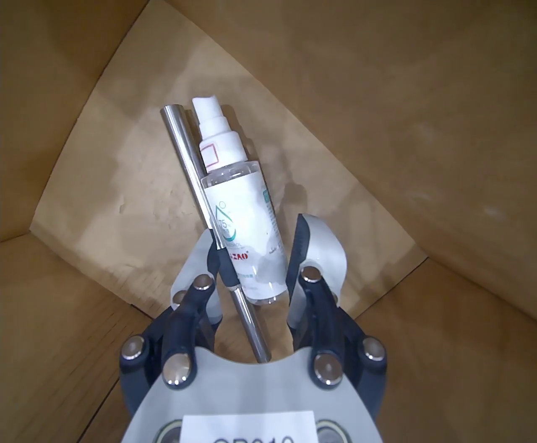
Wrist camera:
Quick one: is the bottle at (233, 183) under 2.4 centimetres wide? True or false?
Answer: false
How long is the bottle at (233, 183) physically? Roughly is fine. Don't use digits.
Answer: fifteen centimetres
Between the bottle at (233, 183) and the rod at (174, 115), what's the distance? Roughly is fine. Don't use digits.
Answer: seven centimetres
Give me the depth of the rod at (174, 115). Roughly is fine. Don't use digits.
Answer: fourteen centimetres
